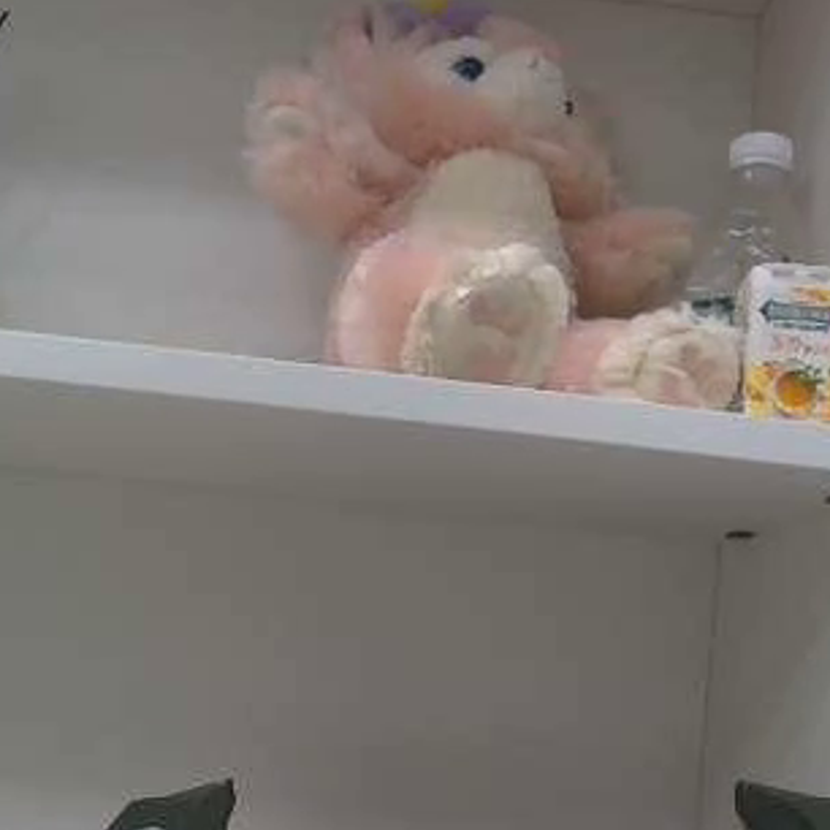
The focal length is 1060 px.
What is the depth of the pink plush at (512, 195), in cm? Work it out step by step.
Physical size: about 21.8 cm
Opposite edges: (249, 165), (683, 215)
Size in the image = sqrt((683 - 249)^2 + (215 - 165)^2) = 437 px
Distance from the camera = focal length * physical size / size in the image = 1060 * 21.8 / 437 = 52.9 cm
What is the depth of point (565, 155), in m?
0.54
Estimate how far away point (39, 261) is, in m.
0.62
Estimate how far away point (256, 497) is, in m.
0.61
